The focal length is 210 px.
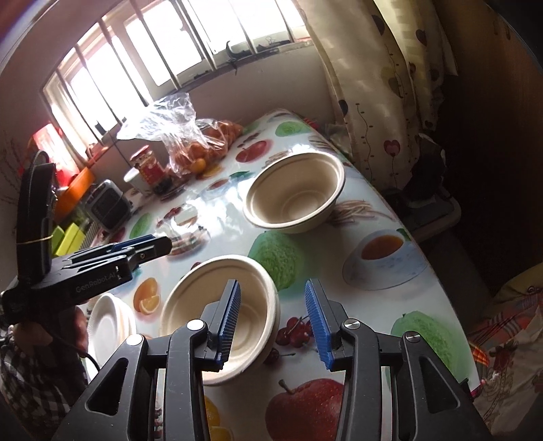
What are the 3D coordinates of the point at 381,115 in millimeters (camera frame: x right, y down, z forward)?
(250, -261, 373)

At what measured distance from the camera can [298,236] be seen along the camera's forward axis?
0.26m

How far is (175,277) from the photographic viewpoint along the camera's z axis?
29.4 centimetres

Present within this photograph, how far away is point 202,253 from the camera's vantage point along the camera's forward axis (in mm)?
305

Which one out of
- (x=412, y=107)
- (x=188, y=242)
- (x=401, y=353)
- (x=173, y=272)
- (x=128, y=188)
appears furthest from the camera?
(x=128, y=188)

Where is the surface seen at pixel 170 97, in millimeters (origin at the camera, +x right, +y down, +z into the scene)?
(-283, -379, 453)

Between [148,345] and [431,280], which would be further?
[431,280]

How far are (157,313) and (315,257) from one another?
0.24 m

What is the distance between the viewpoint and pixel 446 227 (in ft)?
1.72

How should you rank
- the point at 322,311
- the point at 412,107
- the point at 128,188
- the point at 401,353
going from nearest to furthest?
the point at 401,353, the point at 322,311, the point at 412,107, the point at 128,188

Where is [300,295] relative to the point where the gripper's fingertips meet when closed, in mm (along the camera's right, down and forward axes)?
(29, 30, 80)

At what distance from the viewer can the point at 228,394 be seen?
6.40 inches

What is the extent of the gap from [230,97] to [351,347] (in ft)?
2.38

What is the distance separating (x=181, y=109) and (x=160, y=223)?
0.33 meters

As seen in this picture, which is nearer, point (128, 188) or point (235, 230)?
point (235, 230)

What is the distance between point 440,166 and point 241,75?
2.285ft

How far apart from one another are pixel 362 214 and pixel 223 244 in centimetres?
19.6

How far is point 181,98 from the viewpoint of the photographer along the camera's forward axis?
460mm

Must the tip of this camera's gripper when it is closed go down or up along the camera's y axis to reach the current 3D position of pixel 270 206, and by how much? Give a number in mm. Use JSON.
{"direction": "up", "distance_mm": 71}

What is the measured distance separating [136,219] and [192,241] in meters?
0.28

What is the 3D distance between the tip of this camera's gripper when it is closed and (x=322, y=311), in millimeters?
47

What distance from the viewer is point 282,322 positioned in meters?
0.20

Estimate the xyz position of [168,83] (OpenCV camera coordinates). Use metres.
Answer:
(-0.384, -0.553, 0.569)

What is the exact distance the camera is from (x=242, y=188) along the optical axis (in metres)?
0.38

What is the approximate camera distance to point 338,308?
9.0cm

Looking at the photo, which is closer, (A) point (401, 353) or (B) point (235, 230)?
(A) point (401, 353)

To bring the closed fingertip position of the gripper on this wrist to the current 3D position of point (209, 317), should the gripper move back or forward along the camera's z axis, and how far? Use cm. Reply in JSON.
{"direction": "back", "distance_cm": 4.3}
